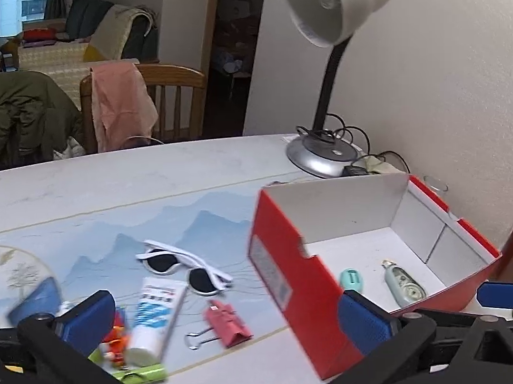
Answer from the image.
Tell which is farther away: the red cardboard box @ (316, 229) or the pink binder clip @ (221, 315).
red cardboard box
How far away does the white tube @ (160, 296) sit from the point where this was shot (mm)?
393
What's the white tube @ (160, 296)'s width (mm)?
39
